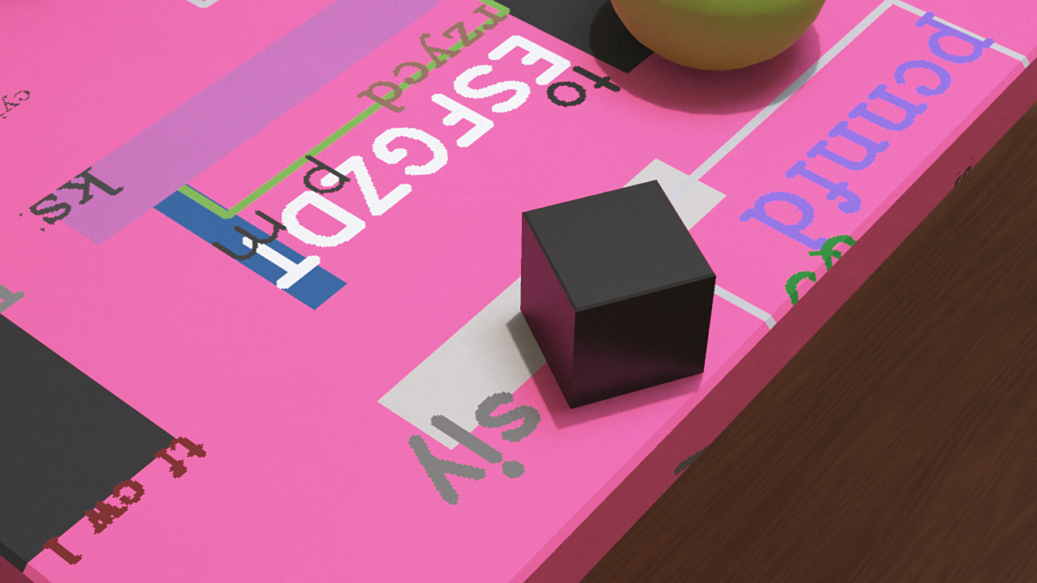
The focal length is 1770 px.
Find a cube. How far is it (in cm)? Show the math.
Location: (615, 292)
Endpoints: (591, 195), (644, 387)
Size in the image = sqrt((644 - 591)**2 + (387 - 195)**2) = 199 px
Real size ~ 5.2 cm
Distance from the camera = focal length * real size / size in the image = 1770 * 5.2 / 199 = 46.3 cm
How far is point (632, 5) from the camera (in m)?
0.532
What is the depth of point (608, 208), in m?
0.459
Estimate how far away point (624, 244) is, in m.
0.449
